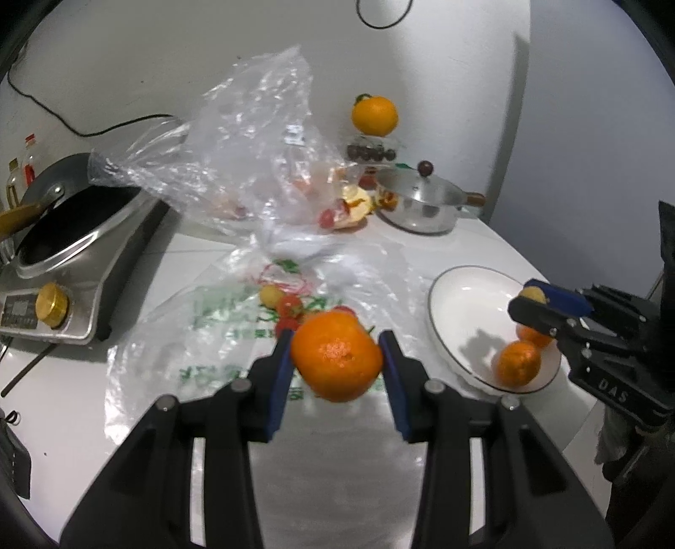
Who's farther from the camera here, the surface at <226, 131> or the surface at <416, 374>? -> The surface at <226, 131> is the farther one.
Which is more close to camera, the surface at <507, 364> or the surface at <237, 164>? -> That would be the surface at <507, 364>.
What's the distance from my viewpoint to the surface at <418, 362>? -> The surface at <418, 362> sits about 3.7 inches away.
